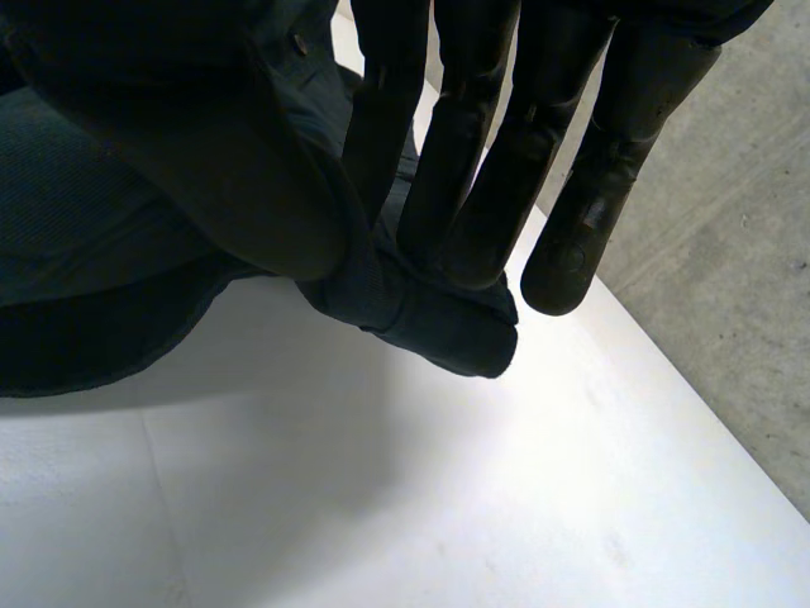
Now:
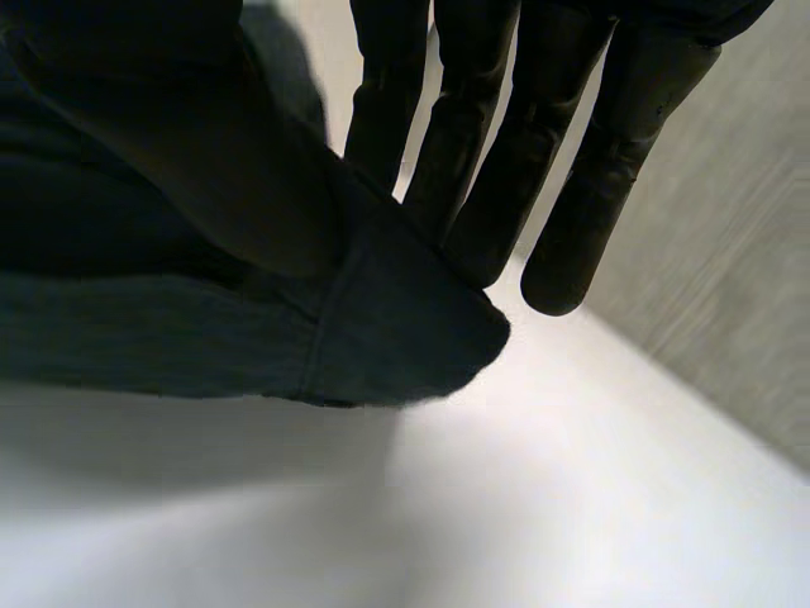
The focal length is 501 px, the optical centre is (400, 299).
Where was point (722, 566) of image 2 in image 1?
[626, 472]
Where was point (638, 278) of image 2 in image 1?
[623, 214]
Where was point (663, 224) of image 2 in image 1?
[661, 164]
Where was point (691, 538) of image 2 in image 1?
[607, 445]
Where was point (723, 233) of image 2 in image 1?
[715, 183]
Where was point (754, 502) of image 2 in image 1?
[671, 430]
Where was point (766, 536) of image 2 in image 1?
[672, 458]
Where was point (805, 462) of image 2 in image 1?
[725, 409]
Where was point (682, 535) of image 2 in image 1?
[600, 440]
